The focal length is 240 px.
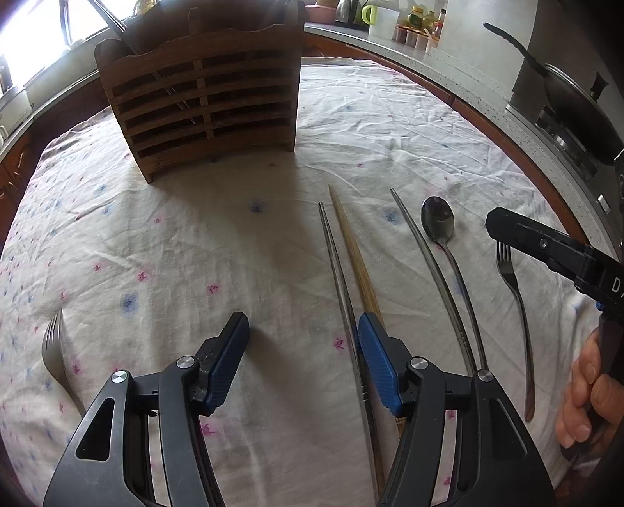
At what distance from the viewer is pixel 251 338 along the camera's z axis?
0.390ft

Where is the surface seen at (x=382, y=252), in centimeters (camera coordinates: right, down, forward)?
(5.4, -0.2, 15.1)

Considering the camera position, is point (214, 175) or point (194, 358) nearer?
point (194, 358)

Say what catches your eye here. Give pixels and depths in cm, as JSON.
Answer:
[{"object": "wooden chopstick", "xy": [356, 257], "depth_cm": 14.7}]

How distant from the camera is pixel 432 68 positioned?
34.8 centimetres

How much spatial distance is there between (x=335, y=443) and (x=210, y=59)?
0.24 meters

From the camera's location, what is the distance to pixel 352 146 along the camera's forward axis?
0.21 metres

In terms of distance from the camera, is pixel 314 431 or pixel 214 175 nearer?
pixel 314 431

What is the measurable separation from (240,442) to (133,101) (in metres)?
0.22

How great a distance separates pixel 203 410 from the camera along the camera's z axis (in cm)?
6.1

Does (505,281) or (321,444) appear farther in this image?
(505,281)

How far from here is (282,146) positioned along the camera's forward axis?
20.5 cm

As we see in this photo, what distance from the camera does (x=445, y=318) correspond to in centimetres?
12.8

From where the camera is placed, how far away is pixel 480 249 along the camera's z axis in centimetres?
15.8

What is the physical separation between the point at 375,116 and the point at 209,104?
209mm

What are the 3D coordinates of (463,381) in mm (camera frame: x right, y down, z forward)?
(59, 45, 63)

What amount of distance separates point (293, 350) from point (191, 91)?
0.595 ft

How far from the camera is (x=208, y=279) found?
134 millimetres
